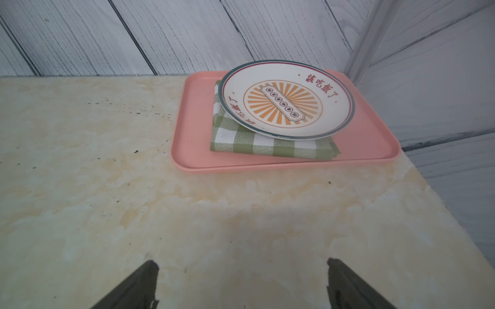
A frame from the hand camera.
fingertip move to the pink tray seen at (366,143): 17cm to the right, then 0cm up, then 17cm forward
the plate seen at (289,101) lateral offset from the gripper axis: 7cm to the right
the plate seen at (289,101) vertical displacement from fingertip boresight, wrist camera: 5cm up
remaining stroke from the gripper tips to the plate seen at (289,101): 21cm
